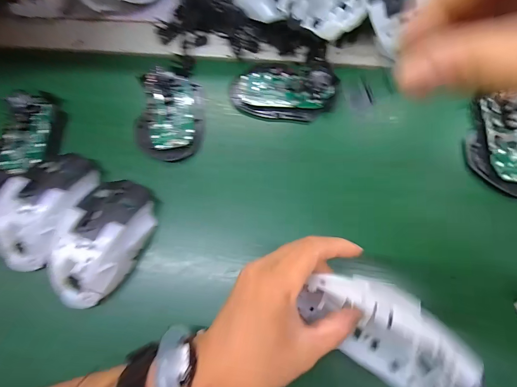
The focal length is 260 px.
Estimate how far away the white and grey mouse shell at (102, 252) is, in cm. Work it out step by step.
Opposite edges: (132, 181), (63, 304)
Actual size ≈ 12.3 cm
Apparent size = √((132 − 63)² + (304 − 181)²) = 141 px
Depth = focal length × actual size / apparent size = 260 × 12.3 / 141 = 22.7 cm
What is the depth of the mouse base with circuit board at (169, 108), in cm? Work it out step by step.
Opposite edges: (169, 70), (169, 162)
Actual size ≈ 10.1 cm
Apparent size = 162 − 70 = 92 px
Depth = focal length × actual size / apparent size = 260 × 10.1 / 92 = 28.5 cm
